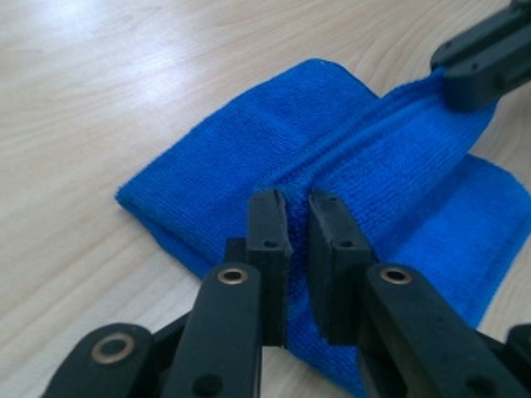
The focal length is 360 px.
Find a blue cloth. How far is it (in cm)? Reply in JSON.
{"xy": [289, 128], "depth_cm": 17.9}
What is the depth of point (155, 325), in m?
0.140
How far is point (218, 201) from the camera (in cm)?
15.3
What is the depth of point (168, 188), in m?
0.156
